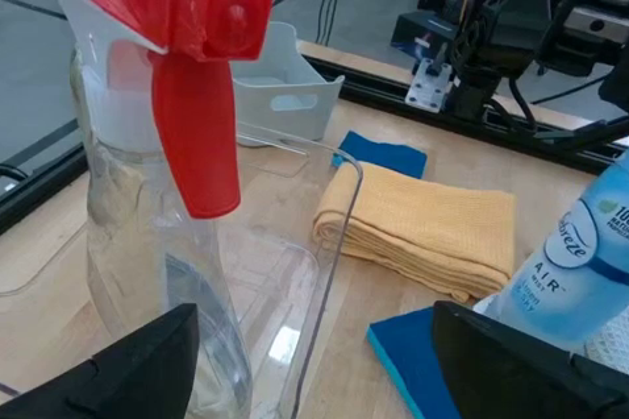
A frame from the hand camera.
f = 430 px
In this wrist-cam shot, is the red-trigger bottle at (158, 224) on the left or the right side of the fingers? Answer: Left
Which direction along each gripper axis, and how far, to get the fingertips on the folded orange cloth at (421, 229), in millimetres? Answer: 128 millimetres to the right; 71 millimetres down; 283 millimetres forward
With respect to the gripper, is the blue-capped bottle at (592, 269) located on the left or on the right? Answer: Right
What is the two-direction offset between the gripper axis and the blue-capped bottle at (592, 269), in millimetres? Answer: 171 millimetres to the right; 41 millimetres down
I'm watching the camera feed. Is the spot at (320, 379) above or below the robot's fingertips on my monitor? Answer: Below
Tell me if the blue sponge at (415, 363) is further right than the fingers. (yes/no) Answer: Yes
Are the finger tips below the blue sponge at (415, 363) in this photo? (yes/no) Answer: No
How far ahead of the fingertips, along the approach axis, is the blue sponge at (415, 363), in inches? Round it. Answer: 7 inches
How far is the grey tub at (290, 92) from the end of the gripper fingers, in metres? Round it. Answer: 0.41 metres
